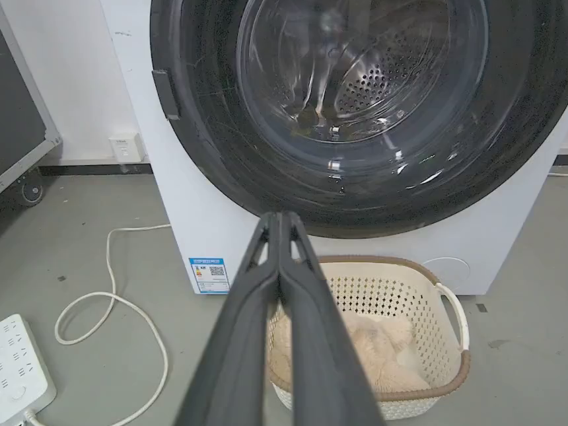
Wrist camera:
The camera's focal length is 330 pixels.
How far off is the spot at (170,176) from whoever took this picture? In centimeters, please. Approximately 50.8 centimeters
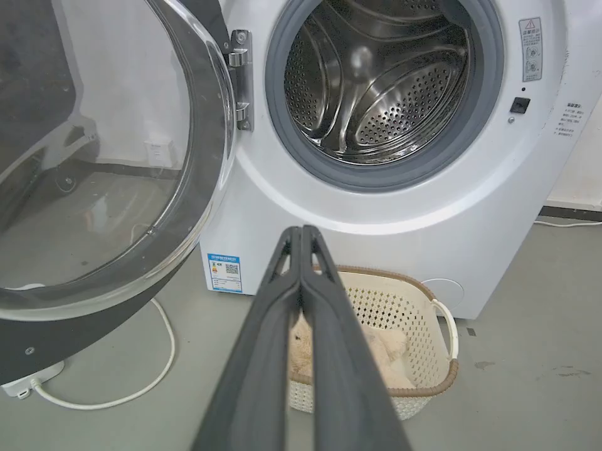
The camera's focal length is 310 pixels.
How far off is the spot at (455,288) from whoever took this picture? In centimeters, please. Approximately 62.1 centimeters
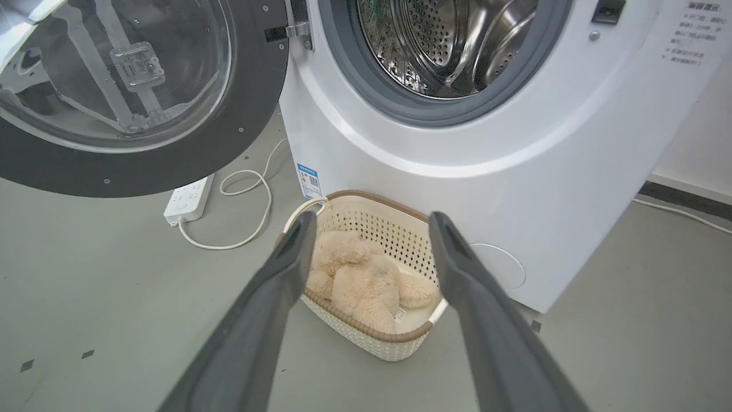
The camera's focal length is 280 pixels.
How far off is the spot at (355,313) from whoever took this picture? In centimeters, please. Approximately 45.2 centimeters
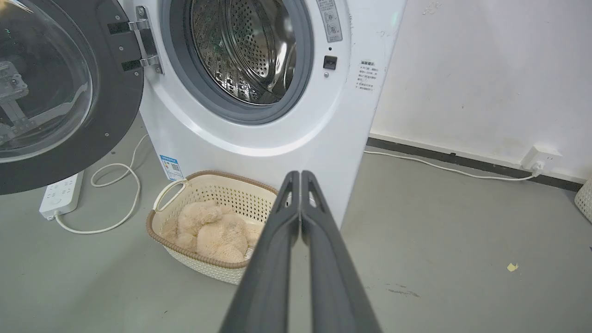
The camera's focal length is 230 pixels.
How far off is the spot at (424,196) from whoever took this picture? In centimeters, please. Approximately 83.0 centimeters
